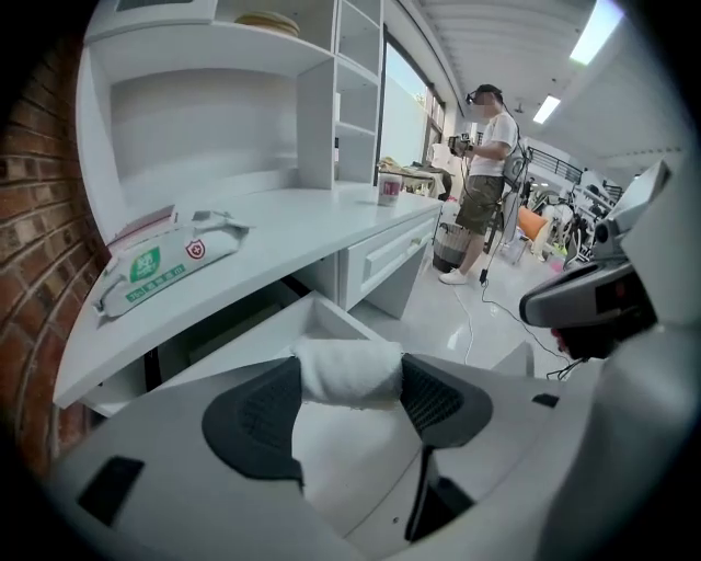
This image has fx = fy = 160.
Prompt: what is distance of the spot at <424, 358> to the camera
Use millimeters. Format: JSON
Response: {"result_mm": 74}

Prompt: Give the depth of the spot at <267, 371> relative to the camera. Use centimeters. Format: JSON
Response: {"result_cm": 6.1}

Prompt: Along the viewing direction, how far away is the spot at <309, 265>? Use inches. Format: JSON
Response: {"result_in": 12.2}

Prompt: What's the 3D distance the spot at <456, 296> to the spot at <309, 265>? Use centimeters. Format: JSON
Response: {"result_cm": 142.0}

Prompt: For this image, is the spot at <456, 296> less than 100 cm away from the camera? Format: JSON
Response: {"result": false}

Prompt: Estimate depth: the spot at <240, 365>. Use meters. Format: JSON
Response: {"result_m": 0.219}

